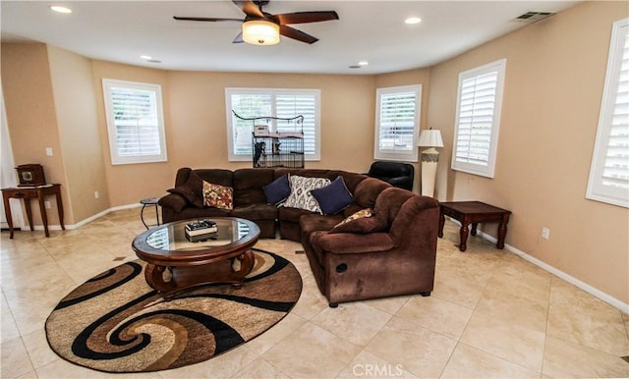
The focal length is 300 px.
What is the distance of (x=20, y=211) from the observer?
172 inches

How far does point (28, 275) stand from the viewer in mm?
3006

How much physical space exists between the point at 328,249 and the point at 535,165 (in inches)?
102

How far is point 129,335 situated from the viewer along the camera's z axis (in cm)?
211

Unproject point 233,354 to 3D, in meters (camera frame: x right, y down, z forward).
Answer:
(-0.53, 1.08, 1.92)

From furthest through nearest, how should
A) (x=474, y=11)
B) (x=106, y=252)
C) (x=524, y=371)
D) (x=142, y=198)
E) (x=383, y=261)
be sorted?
(x=142, y=198)
(x=106, y=252)
(x=474, y=11)
(x=383, y=261)
(x=524, y=371)

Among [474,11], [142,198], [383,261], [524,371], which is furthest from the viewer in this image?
[142,198]

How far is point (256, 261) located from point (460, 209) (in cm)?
252

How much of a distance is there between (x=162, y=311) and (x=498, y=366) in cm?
243

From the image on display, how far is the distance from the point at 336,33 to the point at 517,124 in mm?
2387

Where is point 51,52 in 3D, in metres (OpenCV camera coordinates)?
(-3.58, -1.87, 4.04)

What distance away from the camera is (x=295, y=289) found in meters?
2.73

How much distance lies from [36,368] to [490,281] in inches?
141

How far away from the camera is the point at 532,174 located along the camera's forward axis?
329 centimetres

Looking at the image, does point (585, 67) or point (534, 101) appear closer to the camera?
point (585, 67)

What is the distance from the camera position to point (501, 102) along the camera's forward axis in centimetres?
368

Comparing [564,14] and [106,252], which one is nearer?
[564,14]

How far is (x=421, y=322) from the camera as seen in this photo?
2252 mm

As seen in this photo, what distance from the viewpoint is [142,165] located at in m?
5.61

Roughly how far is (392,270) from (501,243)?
6.51 ft

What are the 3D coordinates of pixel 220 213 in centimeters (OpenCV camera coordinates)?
(-123, 32, 388)

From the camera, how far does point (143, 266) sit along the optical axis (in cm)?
319

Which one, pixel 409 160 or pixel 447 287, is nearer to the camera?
pixel 447 287
